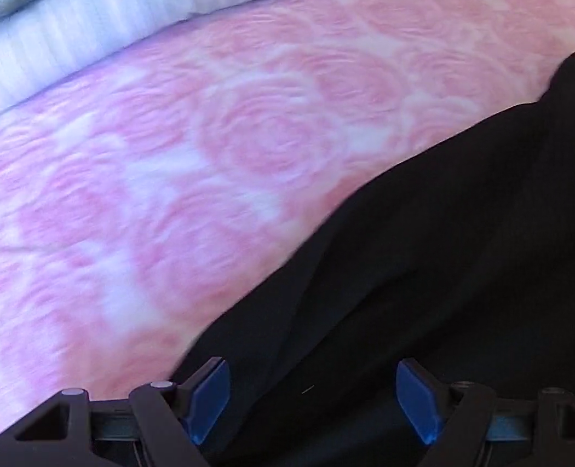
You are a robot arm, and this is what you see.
[request] How far away does the pink rose-patterned bedspread at pixel x=158, y=181 sit from the point where this was shot?
[reply] 34.1cm
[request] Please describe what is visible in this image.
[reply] A piece of black fabric lies across a pink and white rose-patterned cloth, with a pale strip of material at the upper left and the blue-tipped jaws of a gripper at the bottom edge.
[request] Quick one: depth of the black garment at pixel x=459, y=269?
[reply] 27.7cm
[request] Does the gap between the lens and the point at x=525, y=351 exceed 10cm? Yes or no?
[reply] Yes
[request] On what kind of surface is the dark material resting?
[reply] A pink and white rose-patterned cloth
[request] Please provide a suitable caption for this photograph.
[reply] A gripper is positioned over black fabric on a floral cloth.
